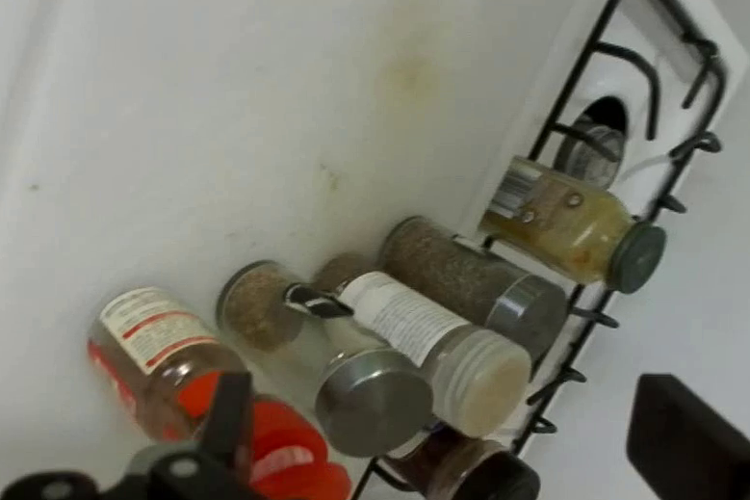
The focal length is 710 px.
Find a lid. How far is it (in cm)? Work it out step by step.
Location: (641, 246)
Opposite edges: (619, 291), (652, 224)
Size in the image = √((652 − 619)² + (291 − 224)²) = 75 px
Real size ≈ 4.1 cm
Distance = focal length × real size ÷ size in the image = 710 × 4.1 ÷ 75 = 38.8 cm
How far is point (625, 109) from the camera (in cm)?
53.6
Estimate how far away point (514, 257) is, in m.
0.486
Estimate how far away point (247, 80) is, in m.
0.274
